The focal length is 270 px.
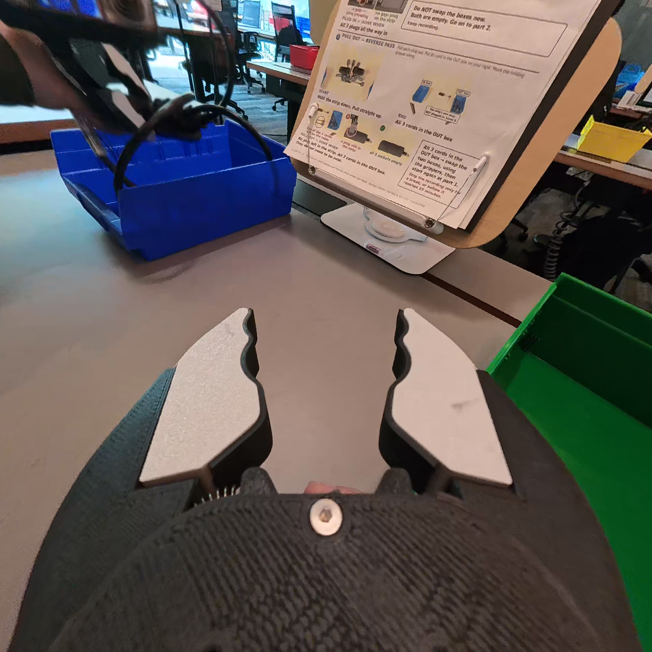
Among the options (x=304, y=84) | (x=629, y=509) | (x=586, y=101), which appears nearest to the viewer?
(x=629, y=509)

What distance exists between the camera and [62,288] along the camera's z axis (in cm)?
32.5

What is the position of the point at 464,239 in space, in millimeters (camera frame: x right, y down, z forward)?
(172, -107, 340)

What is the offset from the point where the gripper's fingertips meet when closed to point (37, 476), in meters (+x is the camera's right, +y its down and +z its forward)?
(-0.213, 0.119, 0.057)

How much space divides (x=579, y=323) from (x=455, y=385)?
328 millimetres

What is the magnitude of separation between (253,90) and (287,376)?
19.918 ft

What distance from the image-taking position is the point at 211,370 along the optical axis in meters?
0.088

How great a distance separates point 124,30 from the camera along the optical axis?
0.827 feet

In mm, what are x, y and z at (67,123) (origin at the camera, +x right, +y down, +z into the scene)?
(-545, -427, 577)

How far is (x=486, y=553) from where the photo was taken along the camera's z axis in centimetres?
4.5

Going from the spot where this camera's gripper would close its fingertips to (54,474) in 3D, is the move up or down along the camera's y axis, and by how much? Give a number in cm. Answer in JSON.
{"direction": "down", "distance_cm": 11.9}

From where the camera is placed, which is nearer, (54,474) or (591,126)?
(54,474)

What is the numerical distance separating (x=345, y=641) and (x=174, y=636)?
2.4cm

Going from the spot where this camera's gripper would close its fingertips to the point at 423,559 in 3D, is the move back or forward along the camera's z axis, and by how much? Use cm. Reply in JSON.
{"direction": "back", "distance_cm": 10.0}

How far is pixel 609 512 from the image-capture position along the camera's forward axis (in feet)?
0.773

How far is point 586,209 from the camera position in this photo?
2218 mm

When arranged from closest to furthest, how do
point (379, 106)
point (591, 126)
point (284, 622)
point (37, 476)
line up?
1. point (284, 622)
2. point (37, 476)
3. point (379, 106)
4. point (591, 126)

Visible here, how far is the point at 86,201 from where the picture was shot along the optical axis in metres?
0.370

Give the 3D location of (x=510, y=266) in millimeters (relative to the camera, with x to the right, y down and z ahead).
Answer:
(337, -109, 500)

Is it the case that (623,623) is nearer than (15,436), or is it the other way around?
(623,623)

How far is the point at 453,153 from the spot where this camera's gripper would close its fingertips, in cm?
31.1

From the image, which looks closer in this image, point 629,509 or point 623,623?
point 623,623

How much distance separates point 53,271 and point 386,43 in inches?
19.91

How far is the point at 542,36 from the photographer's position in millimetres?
276

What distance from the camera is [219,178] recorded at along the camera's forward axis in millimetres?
368

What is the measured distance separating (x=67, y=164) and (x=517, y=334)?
23.99 inches

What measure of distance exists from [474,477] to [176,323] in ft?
1.076
